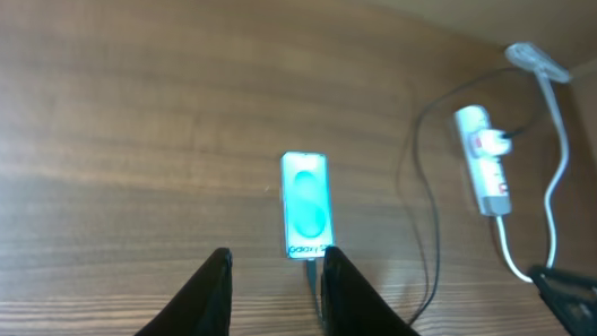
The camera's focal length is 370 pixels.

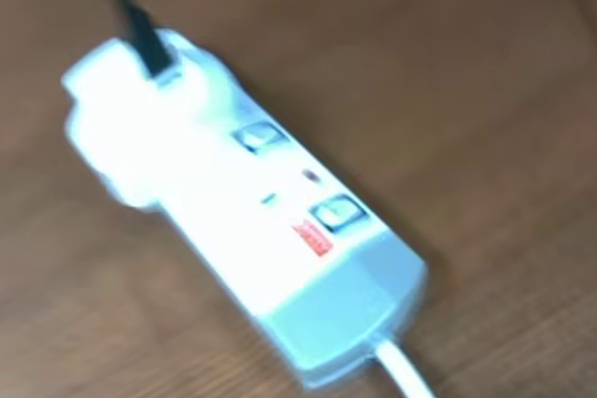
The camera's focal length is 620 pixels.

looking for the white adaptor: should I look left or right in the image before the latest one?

right

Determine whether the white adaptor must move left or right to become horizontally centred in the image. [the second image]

right

